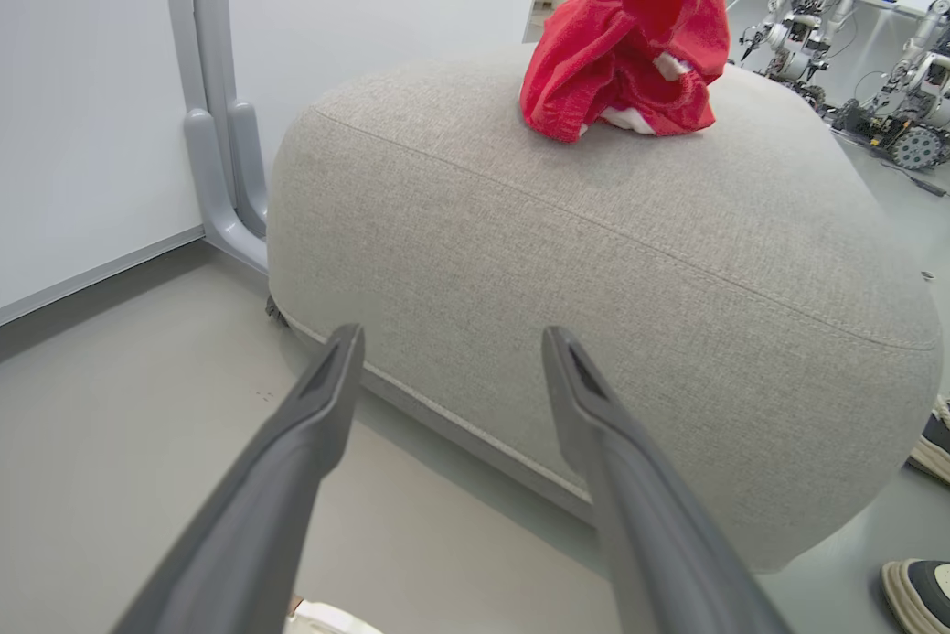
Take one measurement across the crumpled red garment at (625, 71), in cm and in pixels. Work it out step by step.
True size ≈ 15.8 cm
Edges: (526, 71), (723, 71)
Size in pixels = 723 - 526 = 197 px
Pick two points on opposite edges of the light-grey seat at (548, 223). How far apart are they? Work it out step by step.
True size ≈ 49.9 cm
Edges: (329, 93), (915, 441)
Size in pixels = sqrt((915 - 329)^2 + (441 - 93)^2) = 682 px
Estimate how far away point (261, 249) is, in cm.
63.4
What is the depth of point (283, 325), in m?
0.62
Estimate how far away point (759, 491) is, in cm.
29.5
